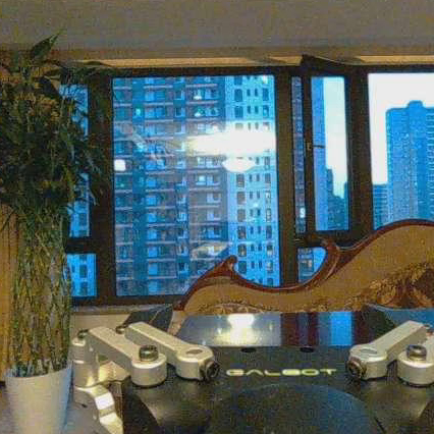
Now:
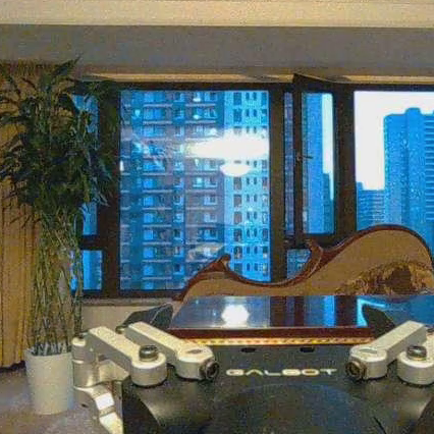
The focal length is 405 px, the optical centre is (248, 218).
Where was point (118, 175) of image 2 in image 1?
[110, 171]
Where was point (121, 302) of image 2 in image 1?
[117, 310]
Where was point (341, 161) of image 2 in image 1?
[356, 151]
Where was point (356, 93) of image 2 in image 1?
[370, 76]
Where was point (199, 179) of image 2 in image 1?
[201, 177]
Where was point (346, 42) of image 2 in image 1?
[362, 13]
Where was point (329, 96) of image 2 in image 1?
[341, 79]
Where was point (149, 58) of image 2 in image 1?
[140, 39]
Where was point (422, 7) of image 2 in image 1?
out of view
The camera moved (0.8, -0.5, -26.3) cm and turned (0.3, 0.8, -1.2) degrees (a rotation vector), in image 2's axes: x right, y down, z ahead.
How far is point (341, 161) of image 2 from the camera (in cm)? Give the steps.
In image 1: (356, 151)
Lens distortion: small
Without the rotation = (356, 151) rotated by (-0.3, -0.8, 1.2) degrees = (351, 156)
Parallax in x = 351 − 341 = 10 px
Pixels from centre = 351 − 248 = 103 px
Depth = (focal length × move right − pixels from centre × move ahead) / parallax = (405 × 0.8 − 103 × (-26.3)) / 10 = (324 − (-2708.9)) / 10 = 3032.9 / 10 = 303.3 cm
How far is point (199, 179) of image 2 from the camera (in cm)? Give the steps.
In image 1: (201, 177)
Lens distortion: small
Without the rotation = (201, 177) rotated by (-0.3, -0.8, 1.2) degrees = (196, 178)
Parallax in x = 196 − 199 = -3 px, too small to triangulate
Depth ≈ 298.9 cm
